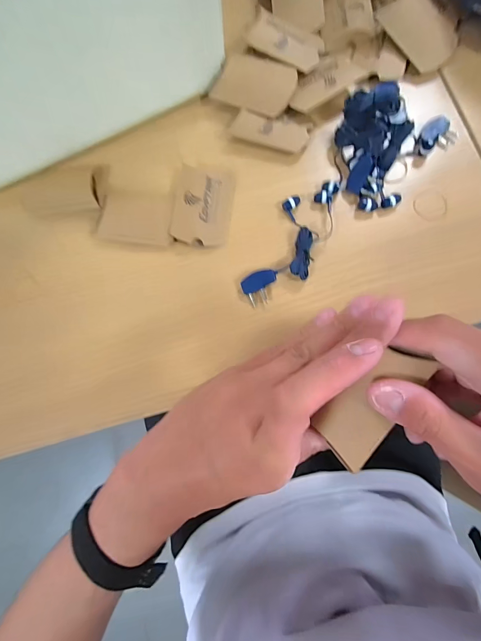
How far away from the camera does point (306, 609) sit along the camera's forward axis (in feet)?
0.97

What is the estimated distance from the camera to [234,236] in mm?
330

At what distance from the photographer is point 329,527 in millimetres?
364

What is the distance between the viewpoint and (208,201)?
330mm

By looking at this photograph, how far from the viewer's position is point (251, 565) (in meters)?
0.36

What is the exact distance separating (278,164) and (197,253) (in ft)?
0.43

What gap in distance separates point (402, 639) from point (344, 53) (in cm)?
57.4

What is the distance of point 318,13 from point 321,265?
1.015 feet

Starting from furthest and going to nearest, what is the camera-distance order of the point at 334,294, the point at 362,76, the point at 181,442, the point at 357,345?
1. the point at 362,76
2. the point at 334,294
3. the point at 181,442
4. the point at 357,345

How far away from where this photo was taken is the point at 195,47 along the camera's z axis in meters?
0.32

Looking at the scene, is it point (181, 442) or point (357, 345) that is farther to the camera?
point (181, 442)

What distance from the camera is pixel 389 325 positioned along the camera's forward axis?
0.16 meters

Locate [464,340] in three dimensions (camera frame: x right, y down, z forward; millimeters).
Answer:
(99, 9, 141)

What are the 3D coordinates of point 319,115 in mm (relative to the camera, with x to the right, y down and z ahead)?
(90, -233, 363)

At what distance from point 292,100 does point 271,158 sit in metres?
0.06

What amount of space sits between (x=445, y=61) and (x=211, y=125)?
0.890 feet

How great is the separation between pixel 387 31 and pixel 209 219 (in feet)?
0.94

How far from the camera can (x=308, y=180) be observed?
339 millimetres

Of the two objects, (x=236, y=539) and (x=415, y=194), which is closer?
(x=415, y=194)

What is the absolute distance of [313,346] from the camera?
0.589ft

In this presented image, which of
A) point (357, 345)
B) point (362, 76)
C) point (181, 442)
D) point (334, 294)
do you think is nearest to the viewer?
point (357, 345)

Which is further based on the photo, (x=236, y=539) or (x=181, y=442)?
(x=236, y=539)

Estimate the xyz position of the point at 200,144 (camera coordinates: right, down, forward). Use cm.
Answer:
(-4.3, -19.1, 34.6)
